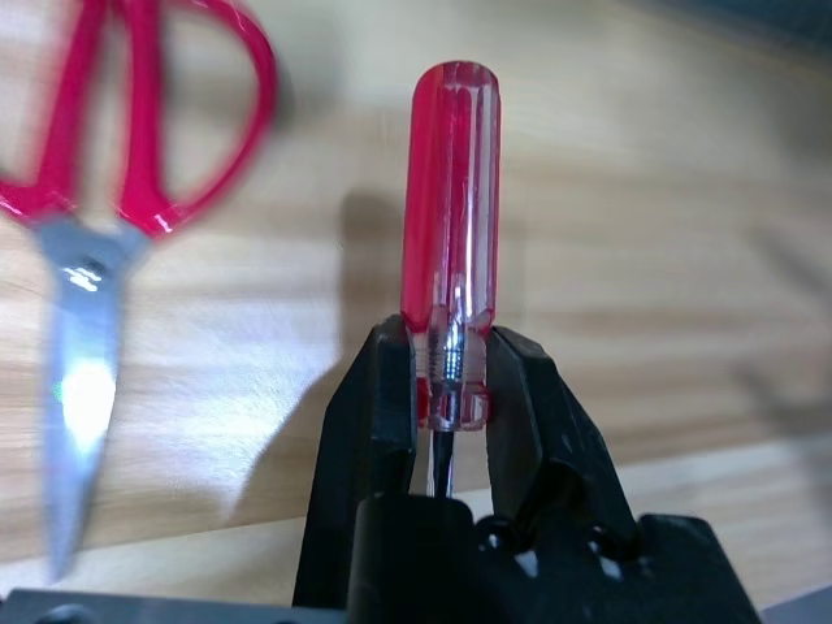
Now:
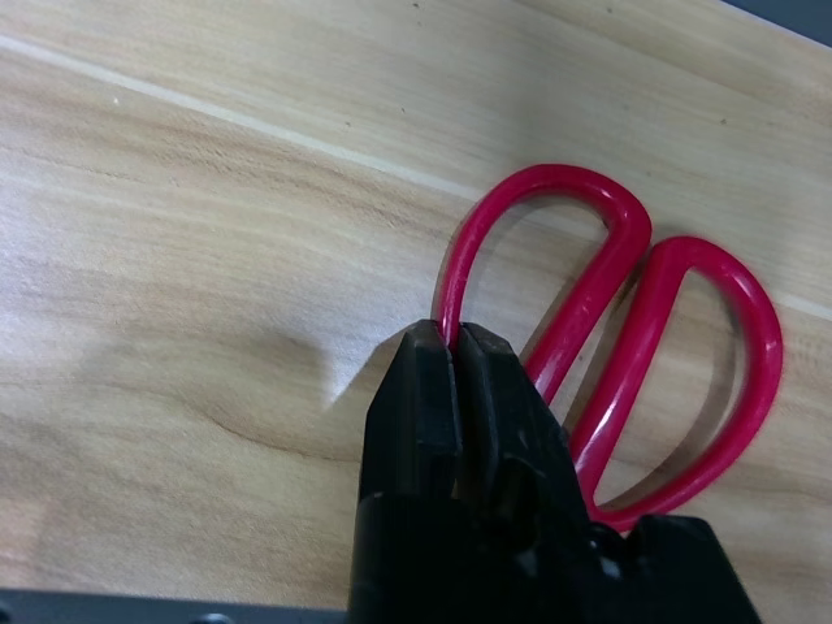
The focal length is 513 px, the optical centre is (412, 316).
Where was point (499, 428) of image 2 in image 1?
on the gripper
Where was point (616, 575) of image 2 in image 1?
on the gripper
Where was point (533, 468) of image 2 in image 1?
on the gripper
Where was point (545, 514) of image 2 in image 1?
on the gripper
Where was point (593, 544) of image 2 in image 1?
on the gripper
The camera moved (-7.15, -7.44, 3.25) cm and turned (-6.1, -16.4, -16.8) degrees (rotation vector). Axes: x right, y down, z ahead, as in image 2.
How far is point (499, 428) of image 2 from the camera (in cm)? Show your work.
In image 1: it moves with the camera, so can't triangulate
Estimated depth ≈ 8.1 cm
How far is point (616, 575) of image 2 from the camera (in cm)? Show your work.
In image 1: it moves with the camera, so can't triangulate
Estimated depth ≈ 5.8 cm
